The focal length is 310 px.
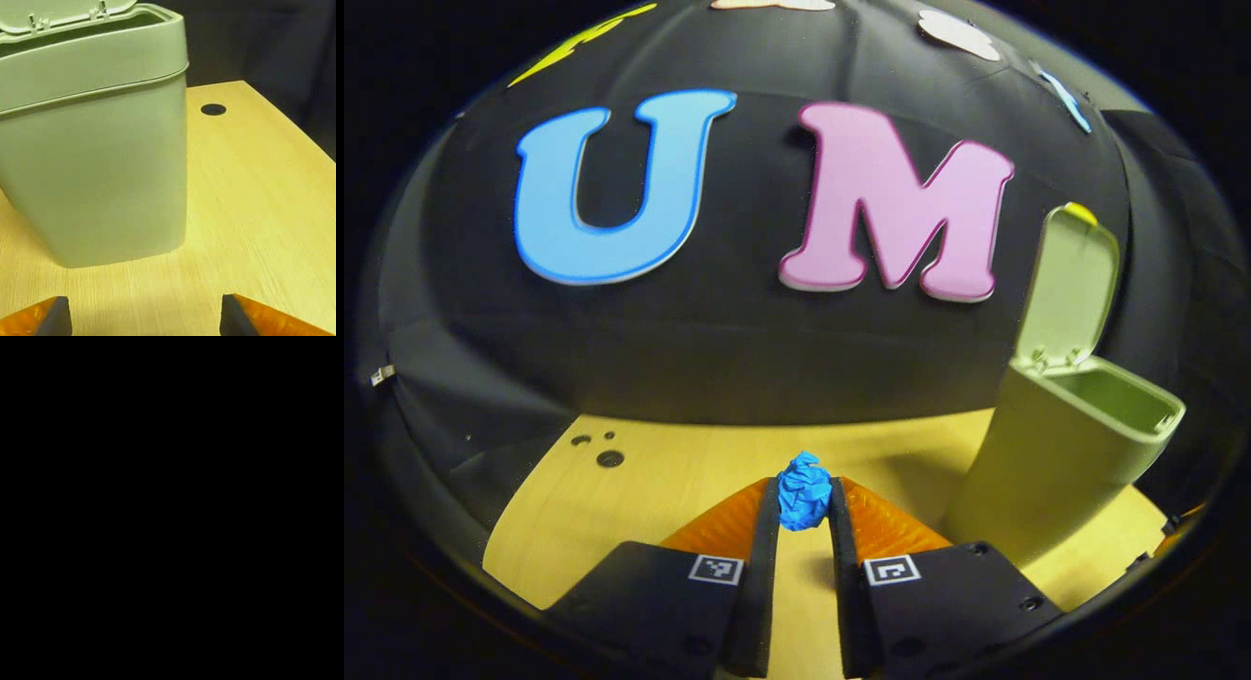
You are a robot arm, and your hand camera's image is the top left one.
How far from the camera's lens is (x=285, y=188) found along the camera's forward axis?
43.5cm

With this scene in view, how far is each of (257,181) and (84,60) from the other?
1.122 ft

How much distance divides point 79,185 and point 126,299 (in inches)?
6.41

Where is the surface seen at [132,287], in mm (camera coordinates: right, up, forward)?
(-39, -157, 329)

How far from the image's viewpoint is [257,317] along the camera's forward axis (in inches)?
4.57

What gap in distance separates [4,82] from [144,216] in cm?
20.0

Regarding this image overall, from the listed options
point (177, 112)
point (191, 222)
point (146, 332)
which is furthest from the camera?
point (191, 222)

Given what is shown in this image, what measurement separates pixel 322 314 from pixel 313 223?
145 mm

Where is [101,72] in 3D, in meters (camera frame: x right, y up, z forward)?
(-0.045, 0.075, 0.197)

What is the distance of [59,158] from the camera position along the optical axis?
239 mm

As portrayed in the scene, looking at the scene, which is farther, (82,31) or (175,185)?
(82,31)

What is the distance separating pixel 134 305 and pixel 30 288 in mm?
136

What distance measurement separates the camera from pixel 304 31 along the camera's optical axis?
61.5cm

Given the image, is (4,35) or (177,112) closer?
(177,112)

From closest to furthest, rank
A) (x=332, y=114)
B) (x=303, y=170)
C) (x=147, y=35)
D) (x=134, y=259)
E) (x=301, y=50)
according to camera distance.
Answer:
(x=147, y=35) < (x=134, y=259) < (x=303, y=170) < (x=301, y=50) < (x=332, y=114)

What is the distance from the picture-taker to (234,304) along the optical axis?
131mm

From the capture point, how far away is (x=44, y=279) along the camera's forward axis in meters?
0.34

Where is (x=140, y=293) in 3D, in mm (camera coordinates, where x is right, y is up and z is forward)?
(-30, -162, 321)

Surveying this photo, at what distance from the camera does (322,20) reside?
0.59 meters

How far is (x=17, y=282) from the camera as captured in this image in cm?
33.6

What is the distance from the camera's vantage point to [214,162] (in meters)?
0.50

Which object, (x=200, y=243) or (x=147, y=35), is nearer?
(x=147, y=35)

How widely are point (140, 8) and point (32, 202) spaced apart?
0.920 ft
